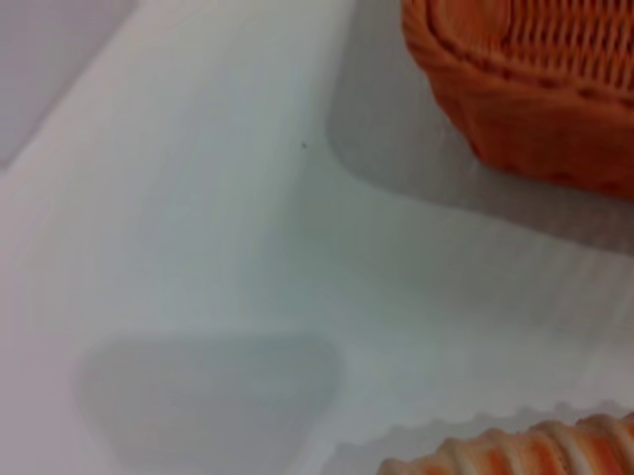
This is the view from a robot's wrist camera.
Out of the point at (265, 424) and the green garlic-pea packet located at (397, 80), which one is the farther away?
Green garlic-pea packet not found.

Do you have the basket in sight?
Yes.

